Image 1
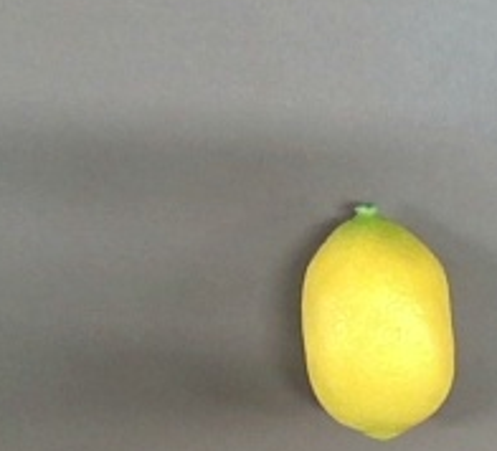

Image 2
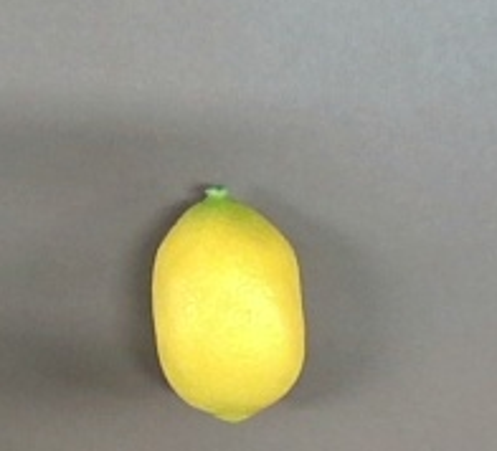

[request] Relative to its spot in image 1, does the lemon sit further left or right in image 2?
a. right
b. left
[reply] b. left
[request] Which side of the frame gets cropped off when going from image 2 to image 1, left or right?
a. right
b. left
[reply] a. right
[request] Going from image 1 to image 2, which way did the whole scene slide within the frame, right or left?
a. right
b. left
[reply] b. left
